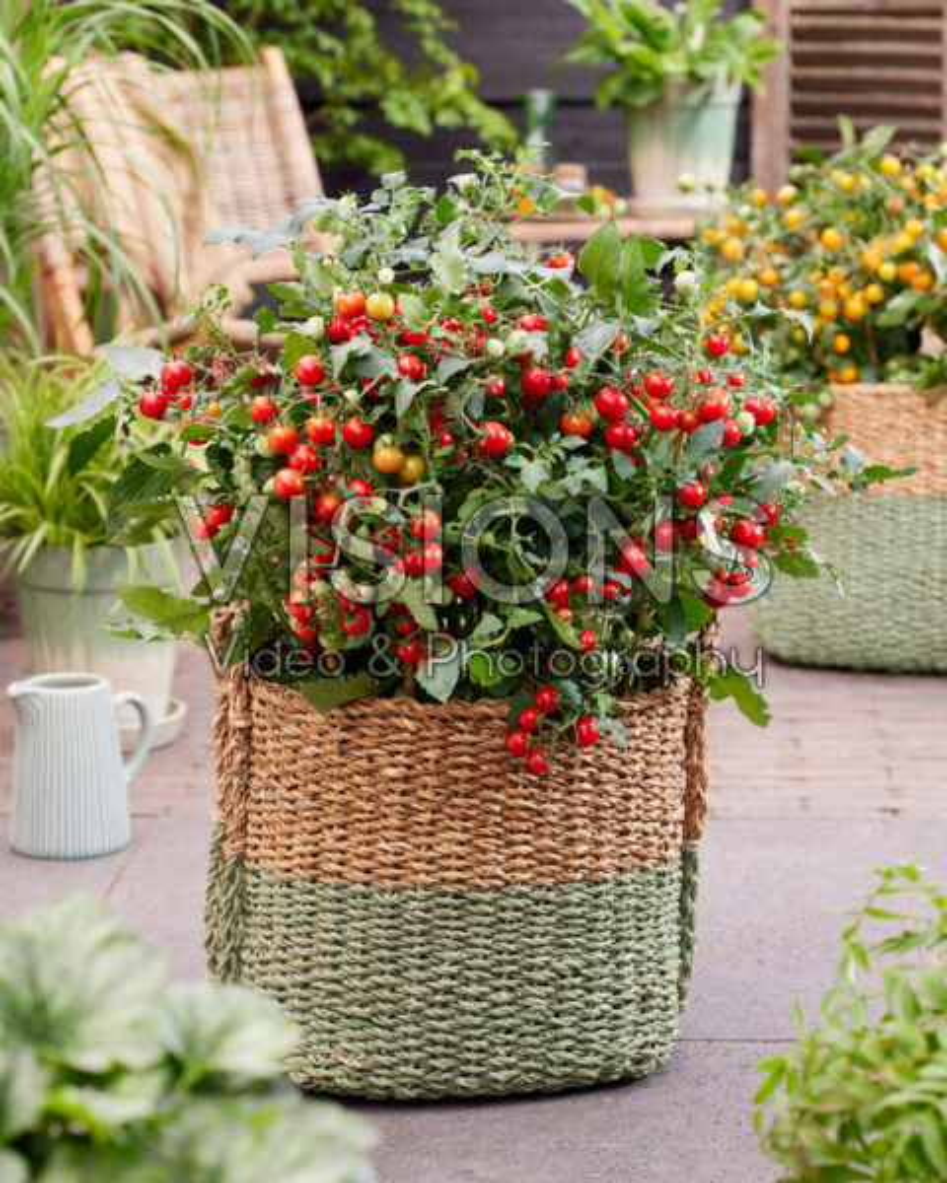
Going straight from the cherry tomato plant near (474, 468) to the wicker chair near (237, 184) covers 2.1 metres.
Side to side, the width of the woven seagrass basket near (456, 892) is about 0.3 metres.
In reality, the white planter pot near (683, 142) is 0.2 metres wide.
